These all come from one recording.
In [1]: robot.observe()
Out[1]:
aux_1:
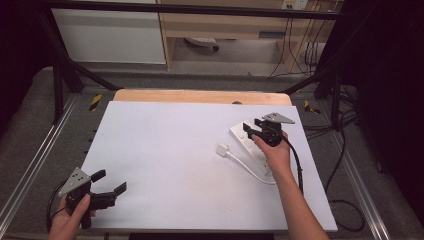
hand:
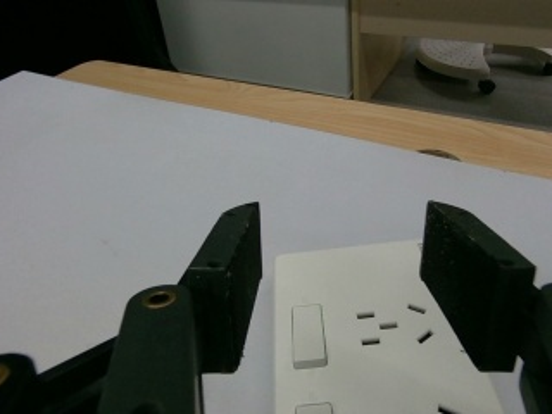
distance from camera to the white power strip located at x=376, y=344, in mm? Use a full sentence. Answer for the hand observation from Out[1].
Relative to the camera, the white power strip located at x=376, y=344 sits at a depth of 156 mm.
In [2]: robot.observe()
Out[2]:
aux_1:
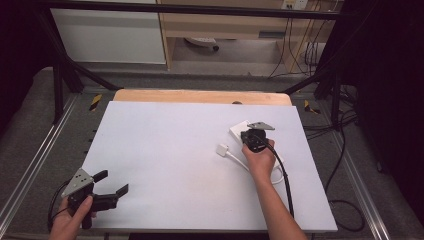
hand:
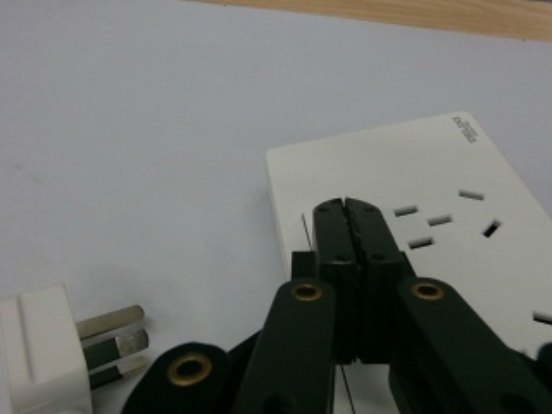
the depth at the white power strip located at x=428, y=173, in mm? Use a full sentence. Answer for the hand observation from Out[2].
Relative to the camera, the white power strip located at x=428, y=173 sits at a depth of 128 mm.
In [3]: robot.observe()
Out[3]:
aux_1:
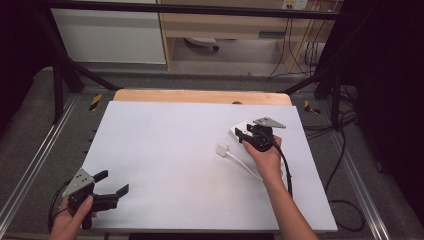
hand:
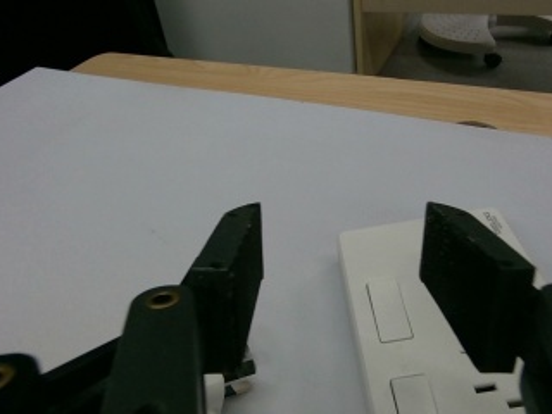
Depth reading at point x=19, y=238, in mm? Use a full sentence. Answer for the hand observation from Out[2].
Measured from the camera, point x=19, y=238 is 167 mm away.
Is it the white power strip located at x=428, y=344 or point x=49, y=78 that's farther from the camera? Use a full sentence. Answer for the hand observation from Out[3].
For the white power strip located at x=428, y=344 versus point x=49, y=78, the deeper object is point x=49, y=78.
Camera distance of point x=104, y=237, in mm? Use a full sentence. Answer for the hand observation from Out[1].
From where the picture was taken, point x=104, y=237 is about 269 mm away.
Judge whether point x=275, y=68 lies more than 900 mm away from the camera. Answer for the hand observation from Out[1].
yes
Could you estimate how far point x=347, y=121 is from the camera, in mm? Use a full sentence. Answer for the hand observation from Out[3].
The camera is separated from point x=347, y=121 by 307 mm.
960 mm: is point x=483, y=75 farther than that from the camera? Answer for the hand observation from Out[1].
yes
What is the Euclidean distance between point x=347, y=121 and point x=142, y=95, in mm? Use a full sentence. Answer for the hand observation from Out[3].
The segment joining point x=347, y=121 and point x=142, y=95 has a length of 232 mm.
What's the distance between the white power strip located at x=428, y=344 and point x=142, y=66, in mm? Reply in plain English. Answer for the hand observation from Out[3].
Straight-line distance, the white power strip located at x=428, y=344 to point x=142, y=66: 511 mm.
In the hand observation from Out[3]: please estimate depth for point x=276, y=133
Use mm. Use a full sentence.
The depth at point x=276, y=133 is 314 mm.
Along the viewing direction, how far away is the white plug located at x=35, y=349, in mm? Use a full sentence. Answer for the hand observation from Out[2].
From the lens, the white plug located at x=35, y=349 is about 98 mm away.
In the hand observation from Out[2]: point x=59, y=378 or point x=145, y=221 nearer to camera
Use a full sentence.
Looking at point x=59, y=378 and point x=145, y=221, the camera sits closer to point x=59, y=378.
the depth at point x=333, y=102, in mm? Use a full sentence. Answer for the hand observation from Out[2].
The distance between the lens and point x=333, y=102 is 196 mm.
